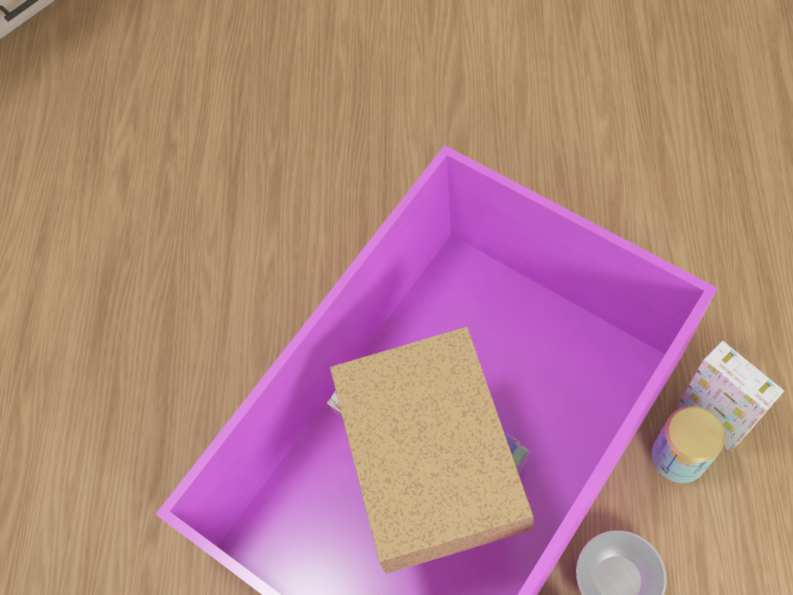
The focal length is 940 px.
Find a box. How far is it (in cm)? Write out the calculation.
Pixel: (429, 451)
Edge pixels: (398, 347), (459, 551)
Span in pixels = √((459 - 398)² + (551 - 347)²) = 213 px
Actual span ≈ 25.5 cm
Distance from the camera = focal length · actual span / span in pixels = 940 · 25.5 / 213 = 112.5 cm
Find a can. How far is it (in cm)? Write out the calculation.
Pixel: (688, 444)
Edge pixels: (664, 426), (711, 462)
Span in pixels = √((711 - 664)² + (462 - 426)²) = 59 px
Actual span ≈ 7.0 cm
Distance from the camera = focal length · actual span / span in pixels = 940 · 7.0 / 59 = 111.5 cm
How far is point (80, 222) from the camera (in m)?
1.521
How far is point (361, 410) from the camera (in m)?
1.125
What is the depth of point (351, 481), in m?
1.297
